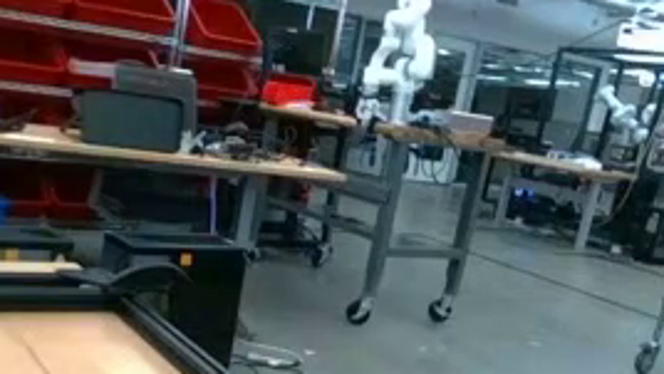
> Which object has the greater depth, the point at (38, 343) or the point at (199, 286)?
the point at (199, 286)
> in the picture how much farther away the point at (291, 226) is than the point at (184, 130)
136 centimeters
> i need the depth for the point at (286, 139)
381 centimeters
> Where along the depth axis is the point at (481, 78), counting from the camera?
542 centimeters
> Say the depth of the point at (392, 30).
355 centimeters
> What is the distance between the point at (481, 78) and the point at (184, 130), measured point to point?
292 centimeters
